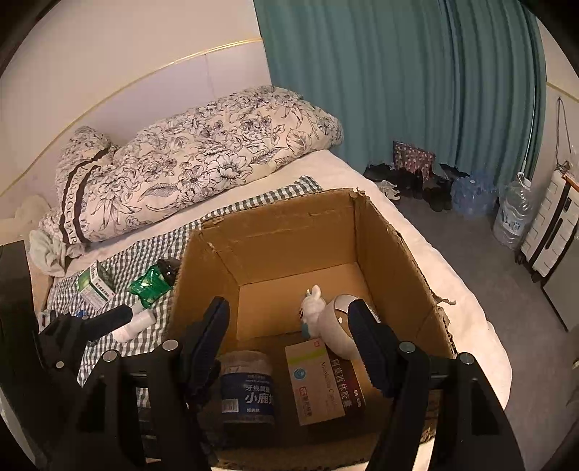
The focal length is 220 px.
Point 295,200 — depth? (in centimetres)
27.7 cm
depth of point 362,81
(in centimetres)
116.8 cm
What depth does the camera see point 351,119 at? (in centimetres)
135.2 cm
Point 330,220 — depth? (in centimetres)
29.8 cm
